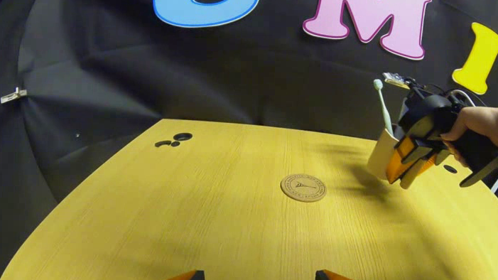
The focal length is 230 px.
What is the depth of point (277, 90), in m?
0.58
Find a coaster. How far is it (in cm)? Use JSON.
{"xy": [302, 187], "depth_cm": 42.7}
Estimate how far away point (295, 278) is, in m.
0.25
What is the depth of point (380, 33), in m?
0.42
